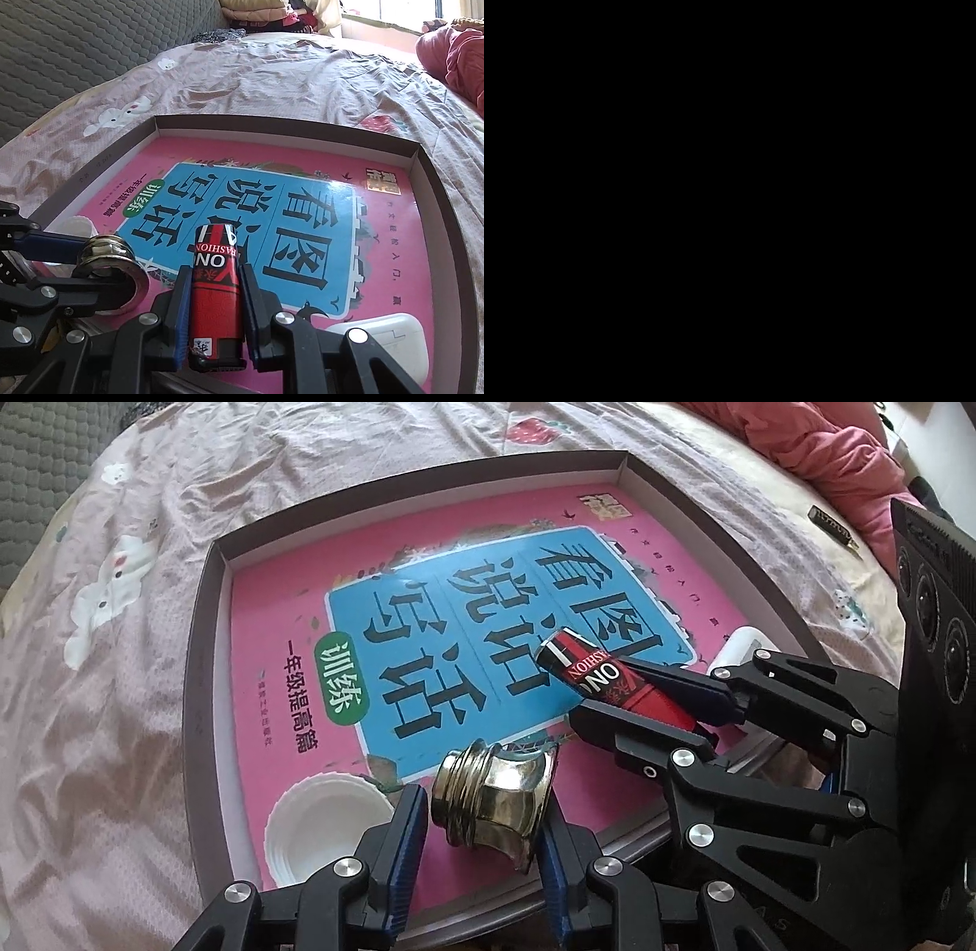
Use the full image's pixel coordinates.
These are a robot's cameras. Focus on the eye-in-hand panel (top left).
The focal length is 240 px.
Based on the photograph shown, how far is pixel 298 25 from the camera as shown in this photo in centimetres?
144.3

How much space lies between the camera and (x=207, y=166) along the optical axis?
22.5cm

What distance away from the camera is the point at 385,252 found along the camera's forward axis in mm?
136

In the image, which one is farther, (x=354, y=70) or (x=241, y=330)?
(x=354, y=70)

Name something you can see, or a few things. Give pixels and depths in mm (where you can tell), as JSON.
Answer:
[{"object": "red lighter", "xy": [215, 289], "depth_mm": 102}, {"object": "white plastic case", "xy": [381, 340]}, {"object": "shallow cardboard box lid", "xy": [448, 233]}]

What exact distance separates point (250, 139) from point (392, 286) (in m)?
0.192

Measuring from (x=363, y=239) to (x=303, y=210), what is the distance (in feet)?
0.162

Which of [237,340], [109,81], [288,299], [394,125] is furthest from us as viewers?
[109,81]

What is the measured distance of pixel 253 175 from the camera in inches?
8.18

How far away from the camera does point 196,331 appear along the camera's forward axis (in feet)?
0.287

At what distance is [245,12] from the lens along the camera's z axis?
140.0 cm

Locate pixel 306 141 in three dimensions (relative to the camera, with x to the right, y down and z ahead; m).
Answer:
(0.064, -0.055, 0.231)

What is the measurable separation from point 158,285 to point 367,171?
19.6cm

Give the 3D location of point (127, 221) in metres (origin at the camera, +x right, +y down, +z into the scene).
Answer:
(-0.091, 0.019, 0.177)

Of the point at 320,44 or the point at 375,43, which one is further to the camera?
the point at 375,43

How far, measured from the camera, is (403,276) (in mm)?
120

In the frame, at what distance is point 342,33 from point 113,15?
7.614 ft

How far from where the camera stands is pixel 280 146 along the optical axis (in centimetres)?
24.2
